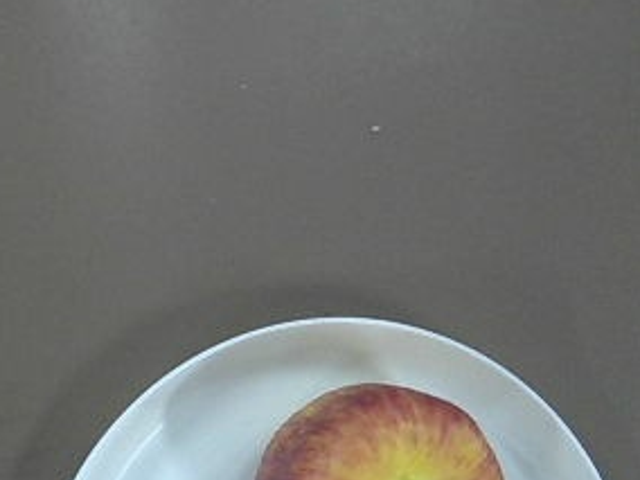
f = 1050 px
How far off is pixel (638, 104) from whoever took this picture?
I'd estimate 38.0 cm.
Please tell me the depth of pixel (602, 258) as seen from the camera.
37.0 cm, roughly.
What is the distance between the camera and pixel (30, 57)?
I'd say 33.3 cm.
